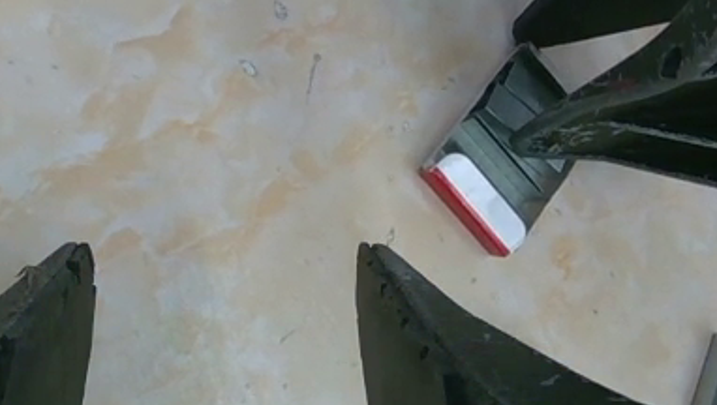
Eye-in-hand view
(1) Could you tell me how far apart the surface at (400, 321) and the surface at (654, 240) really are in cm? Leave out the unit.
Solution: 23.1
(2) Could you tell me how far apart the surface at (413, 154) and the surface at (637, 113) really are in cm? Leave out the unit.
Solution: 6.7
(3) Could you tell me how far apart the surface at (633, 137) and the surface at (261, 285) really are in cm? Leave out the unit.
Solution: 12.1
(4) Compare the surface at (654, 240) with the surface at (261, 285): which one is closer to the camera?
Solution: surface at (261, 285)
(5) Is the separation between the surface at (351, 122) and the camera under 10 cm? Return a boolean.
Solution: false
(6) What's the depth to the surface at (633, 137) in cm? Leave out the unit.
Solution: 26.0
